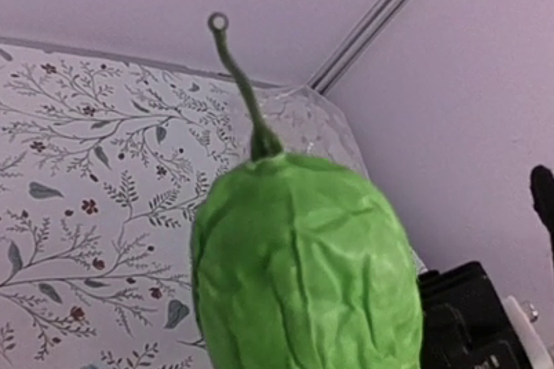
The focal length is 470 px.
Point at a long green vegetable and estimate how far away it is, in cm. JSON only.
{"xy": [308, 298], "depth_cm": 6.6}
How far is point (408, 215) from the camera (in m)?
0.811
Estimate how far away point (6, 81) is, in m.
0.408
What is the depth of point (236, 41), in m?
0.708
